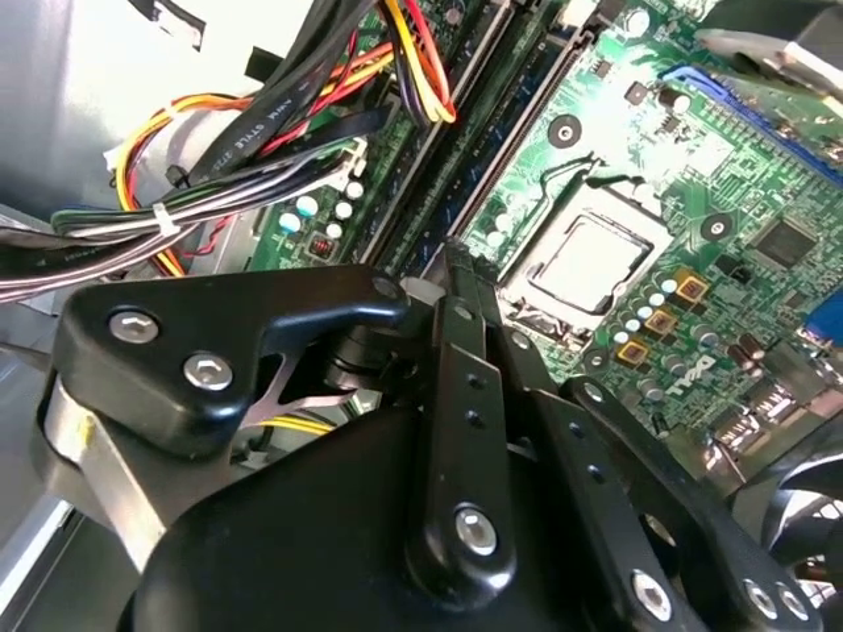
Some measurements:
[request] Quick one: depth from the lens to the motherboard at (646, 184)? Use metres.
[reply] 0.192 metres
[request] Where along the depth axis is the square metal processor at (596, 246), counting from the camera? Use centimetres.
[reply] 20.2 centimetres
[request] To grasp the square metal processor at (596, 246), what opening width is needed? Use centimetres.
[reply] 5.4 centimetres
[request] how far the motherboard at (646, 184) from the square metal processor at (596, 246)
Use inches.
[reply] 1.1 inches
